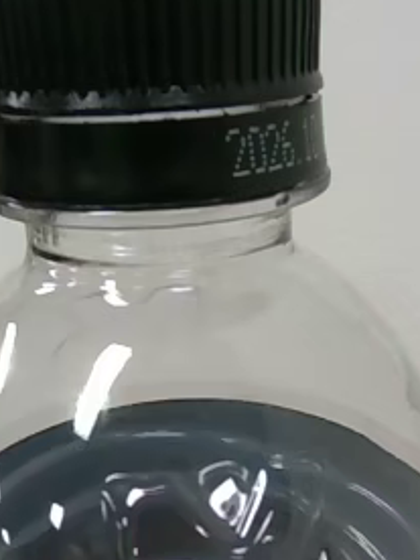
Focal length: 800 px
lens-to-pixel (392, 260) distance ... 27 cm.
pixel (352, 230) depth (from camera) ... 28 cm.
range pixel (352, 230) to pixel (392, 260) ... 2 cm.
